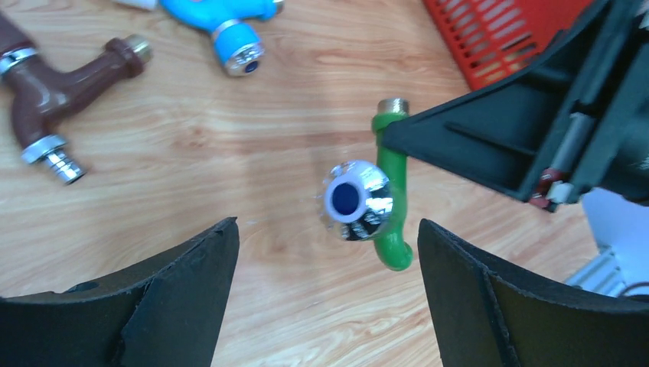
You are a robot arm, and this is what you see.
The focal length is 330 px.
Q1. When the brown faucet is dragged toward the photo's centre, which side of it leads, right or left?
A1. right

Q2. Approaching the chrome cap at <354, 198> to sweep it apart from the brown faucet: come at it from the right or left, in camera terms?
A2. left

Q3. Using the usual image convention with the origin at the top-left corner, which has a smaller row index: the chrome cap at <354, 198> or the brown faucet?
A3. the brown faucet

